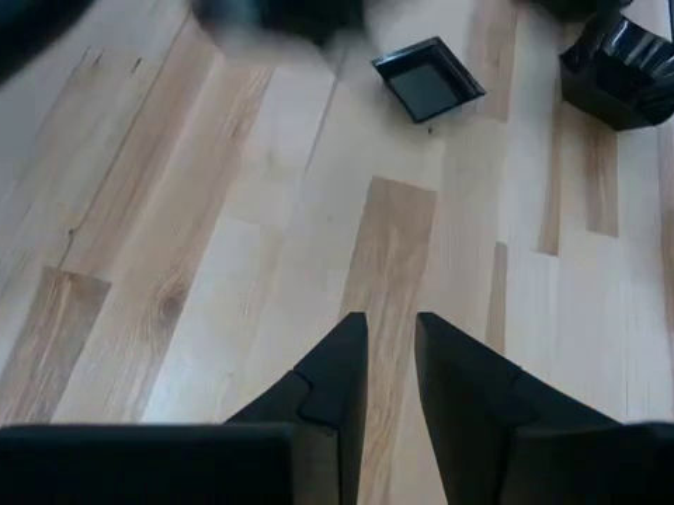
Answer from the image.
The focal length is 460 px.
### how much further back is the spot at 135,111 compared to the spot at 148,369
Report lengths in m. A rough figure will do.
0.06

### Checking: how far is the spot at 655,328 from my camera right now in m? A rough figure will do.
0.28

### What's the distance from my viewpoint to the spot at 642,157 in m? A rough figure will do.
0.34

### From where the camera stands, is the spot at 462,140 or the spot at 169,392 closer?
spot at 169,392

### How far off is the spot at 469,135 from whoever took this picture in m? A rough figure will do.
0.33

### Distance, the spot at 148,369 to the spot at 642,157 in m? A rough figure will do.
0.37

